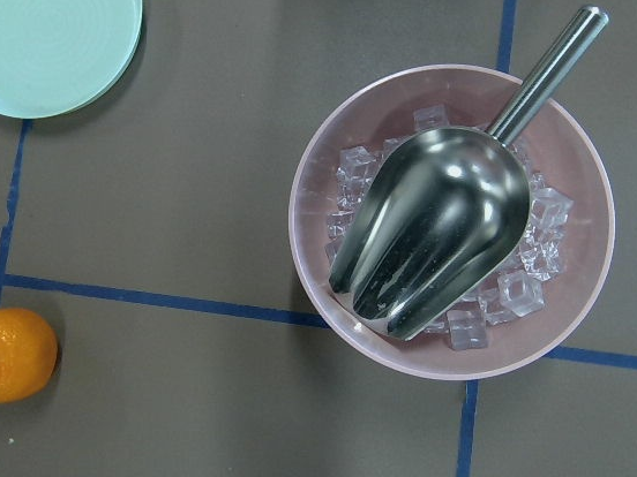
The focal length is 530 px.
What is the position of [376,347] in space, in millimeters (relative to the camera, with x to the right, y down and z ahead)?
(38, 71, 348)

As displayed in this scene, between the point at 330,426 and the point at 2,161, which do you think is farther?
the point at 2,161

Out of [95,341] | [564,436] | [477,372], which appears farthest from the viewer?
[95,341]

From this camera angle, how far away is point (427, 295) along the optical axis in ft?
1.159

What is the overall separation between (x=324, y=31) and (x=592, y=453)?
396mm

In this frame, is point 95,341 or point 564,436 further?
point 95,341

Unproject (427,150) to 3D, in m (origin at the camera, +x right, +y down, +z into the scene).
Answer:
(0.068, -0.055, 0.336)

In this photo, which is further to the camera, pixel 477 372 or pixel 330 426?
pixel 330 426

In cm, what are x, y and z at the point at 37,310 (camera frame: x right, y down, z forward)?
(-23.8, 6.1, 44.6)

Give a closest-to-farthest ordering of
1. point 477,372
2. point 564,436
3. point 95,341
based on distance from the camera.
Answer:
point 477,372
point 564,436
point 95,341

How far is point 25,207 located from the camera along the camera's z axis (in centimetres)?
45.6

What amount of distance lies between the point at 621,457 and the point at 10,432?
1.585ft

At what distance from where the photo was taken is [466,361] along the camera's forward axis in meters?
0.351

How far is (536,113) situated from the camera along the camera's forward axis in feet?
1.095

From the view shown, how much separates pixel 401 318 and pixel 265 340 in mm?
125

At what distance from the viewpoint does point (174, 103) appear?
1.499ft

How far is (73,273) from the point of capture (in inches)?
17.60

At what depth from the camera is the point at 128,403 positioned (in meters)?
0.432

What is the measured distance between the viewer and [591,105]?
0.435m

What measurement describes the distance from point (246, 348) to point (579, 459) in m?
0.267

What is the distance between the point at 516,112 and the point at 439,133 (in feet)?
0.156

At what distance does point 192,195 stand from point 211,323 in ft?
0.356

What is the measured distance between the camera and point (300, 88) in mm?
451
